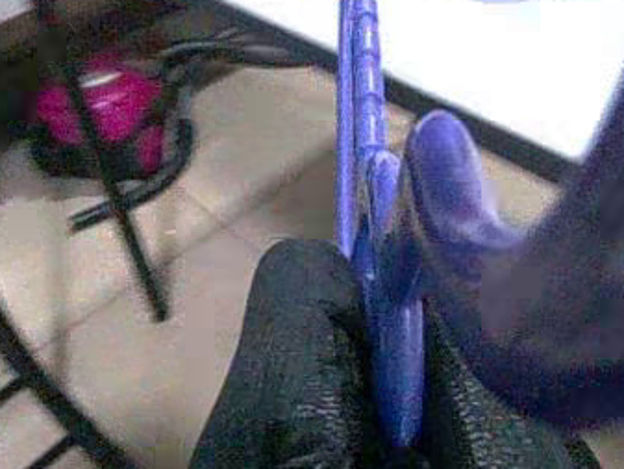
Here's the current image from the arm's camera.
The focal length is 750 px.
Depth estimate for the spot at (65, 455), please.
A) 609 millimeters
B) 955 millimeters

B

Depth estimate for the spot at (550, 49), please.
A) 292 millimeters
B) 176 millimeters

A

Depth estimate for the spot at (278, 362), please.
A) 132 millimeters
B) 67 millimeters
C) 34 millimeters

B

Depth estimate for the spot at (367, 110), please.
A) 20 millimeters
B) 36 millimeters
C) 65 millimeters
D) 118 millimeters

D

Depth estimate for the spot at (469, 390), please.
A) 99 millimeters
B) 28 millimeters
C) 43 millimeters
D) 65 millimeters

D

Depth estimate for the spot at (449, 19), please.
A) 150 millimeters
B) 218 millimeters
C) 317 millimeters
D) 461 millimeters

C

